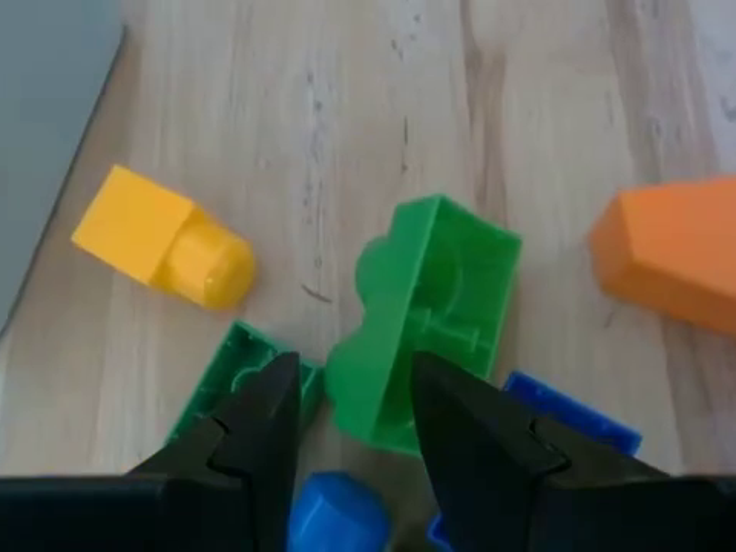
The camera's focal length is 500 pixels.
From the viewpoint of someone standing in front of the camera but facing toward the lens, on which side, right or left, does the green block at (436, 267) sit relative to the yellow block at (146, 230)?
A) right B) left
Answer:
B) left
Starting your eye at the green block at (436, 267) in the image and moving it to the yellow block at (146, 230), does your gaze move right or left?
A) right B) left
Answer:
B) left
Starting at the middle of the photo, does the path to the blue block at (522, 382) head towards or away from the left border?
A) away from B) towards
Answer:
A) away from
